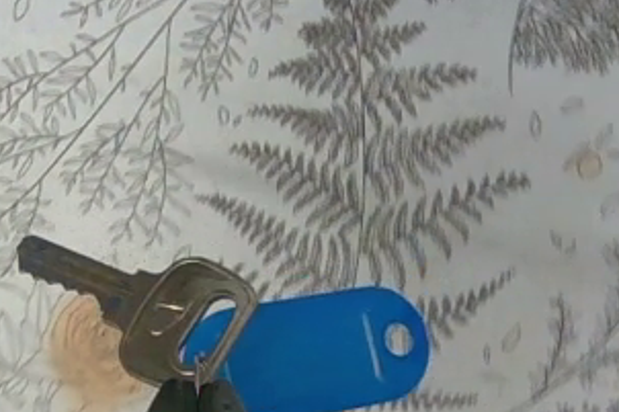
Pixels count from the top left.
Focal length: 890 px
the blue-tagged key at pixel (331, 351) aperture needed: 2.2 cm
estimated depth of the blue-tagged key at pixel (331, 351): 16.3 cm
